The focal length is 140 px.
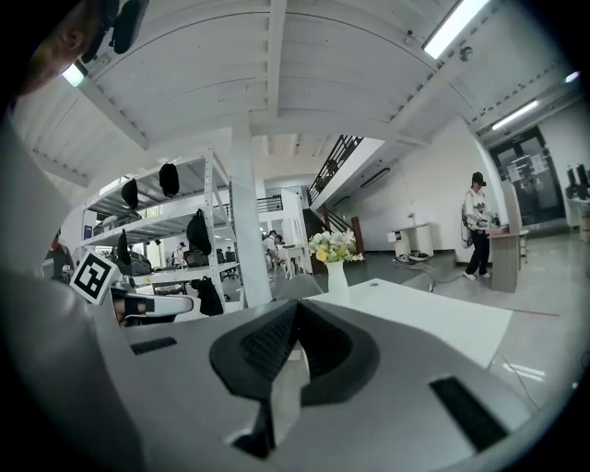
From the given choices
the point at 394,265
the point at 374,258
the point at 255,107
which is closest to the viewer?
the point at 255,107

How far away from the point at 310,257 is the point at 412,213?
287.1 centimetres

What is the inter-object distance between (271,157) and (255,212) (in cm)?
622.4

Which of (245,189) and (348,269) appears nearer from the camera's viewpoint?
(245,189)

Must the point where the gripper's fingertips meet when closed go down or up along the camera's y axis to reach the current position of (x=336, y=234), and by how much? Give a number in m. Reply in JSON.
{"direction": "up", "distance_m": 0.047}

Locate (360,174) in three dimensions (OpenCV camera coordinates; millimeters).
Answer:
(1852, -1781, 3859)

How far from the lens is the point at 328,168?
4.93m

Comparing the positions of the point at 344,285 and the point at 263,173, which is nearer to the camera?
the point at 344,285

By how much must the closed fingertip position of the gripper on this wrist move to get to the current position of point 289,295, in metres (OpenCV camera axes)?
(-0.094, 0.574, 1.223)

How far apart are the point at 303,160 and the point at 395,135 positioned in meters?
5.31

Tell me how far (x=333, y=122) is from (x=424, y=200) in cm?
272.7

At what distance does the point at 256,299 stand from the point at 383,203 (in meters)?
4.31

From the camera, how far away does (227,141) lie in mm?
1600

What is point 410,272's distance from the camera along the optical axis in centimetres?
202.5

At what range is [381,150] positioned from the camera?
7.795 ft

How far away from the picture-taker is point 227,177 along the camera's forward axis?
1317mm

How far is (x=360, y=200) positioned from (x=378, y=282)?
187.86 inches

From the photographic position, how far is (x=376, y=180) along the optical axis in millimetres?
3653

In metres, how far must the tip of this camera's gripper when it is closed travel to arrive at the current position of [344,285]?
0.52

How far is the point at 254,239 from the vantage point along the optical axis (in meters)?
1.27

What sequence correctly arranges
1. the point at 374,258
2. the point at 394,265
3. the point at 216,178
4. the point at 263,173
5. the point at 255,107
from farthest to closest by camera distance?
1. the point at 263,173
2. the point at 374,258
3. the point at 394,265
4. the point at 255,107
5. the point at 216,178

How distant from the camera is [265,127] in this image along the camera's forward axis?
1.53 meters

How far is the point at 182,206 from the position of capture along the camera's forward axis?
391.7 centimetres

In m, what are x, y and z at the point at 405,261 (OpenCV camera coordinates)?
(2.352, 0.631, 2.654)

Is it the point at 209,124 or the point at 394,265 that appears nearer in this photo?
the point at 209,124

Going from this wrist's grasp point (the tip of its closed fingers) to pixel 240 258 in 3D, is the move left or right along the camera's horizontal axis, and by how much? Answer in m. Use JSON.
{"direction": "left", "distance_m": 0.547}

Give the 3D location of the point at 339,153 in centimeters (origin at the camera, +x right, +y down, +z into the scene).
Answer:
(127.7, -256.6, 403.5)
